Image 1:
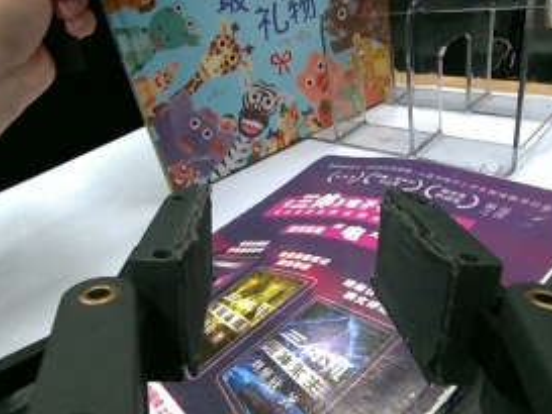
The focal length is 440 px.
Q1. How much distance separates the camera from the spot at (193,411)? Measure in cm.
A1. Approximately 15.9 cm.

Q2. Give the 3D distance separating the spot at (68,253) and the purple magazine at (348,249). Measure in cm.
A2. Around 25.0 cm, point to point.

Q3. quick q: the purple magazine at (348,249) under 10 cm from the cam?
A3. no

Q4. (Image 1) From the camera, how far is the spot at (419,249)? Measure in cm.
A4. 8.8 cm, roughly.

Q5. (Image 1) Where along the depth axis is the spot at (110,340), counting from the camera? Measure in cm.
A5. Around 6.2 cm.

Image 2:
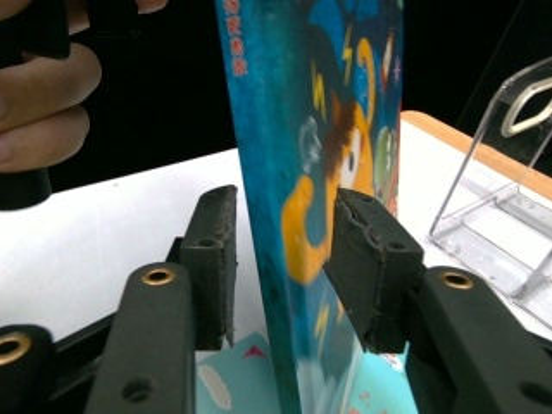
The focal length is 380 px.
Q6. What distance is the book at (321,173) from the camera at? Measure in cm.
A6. Roughly 10.7 cm.

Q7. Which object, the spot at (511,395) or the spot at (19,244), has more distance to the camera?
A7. The spot at (19,244) is deeper.

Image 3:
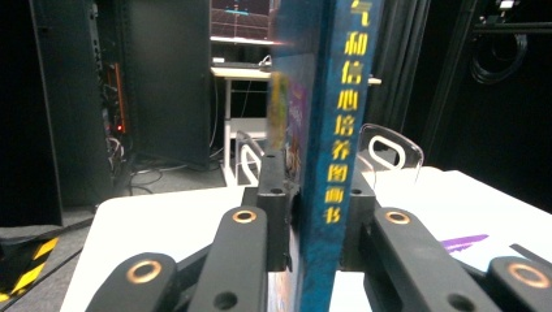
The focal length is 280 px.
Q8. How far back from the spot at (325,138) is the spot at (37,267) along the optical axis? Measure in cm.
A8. Looks like 105.2 cm.

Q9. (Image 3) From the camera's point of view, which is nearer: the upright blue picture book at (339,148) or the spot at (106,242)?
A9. The upright blue picture book at (339,148), it seems.

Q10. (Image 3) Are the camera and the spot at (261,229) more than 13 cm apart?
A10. no

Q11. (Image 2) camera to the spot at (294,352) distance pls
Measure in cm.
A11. 10.0 cm or so.

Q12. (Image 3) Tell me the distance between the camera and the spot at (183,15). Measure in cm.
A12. Roughly 151.2 cm.

